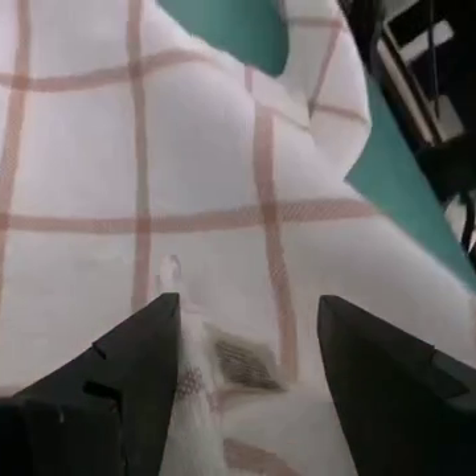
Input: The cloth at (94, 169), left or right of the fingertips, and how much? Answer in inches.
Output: left: 2.6 inches
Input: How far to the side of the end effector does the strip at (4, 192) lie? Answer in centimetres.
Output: left: 10.0 centimetres
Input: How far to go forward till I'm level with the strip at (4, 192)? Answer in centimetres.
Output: 8.7 centimetres
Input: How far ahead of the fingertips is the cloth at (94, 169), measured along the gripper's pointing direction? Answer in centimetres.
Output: 10.7 centimetres
